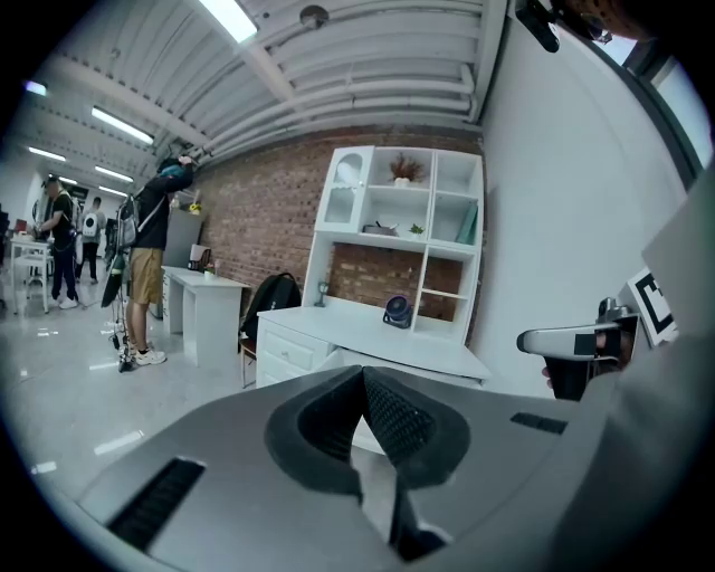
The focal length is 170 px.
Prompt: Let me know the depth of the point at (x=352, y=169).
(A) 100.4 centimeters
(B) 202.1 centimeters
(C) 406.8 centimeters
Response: (A) 100.4 centimeters

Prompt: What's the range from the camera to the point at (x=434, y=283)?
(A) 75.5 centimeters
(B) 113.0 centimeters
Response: (B) 113.0 centimeters

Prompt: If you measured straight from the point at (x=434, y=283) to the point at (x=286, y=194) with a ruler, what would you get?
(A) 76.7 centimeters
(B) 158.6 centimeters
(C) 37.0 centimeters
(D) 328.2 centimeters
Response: (B) 158.6 centimeters

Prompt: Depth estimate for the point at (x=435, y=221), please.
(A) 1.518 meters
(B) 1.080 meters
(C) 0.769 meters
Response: (B) 1.080 meters

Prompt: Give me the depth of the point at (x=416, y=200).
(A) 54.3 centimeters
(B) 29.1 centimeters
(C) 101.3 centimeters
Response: (C) 101.3 centimeters

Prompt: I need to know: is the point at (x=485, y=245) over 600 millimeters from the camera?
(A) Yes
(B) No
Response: (A) Yes

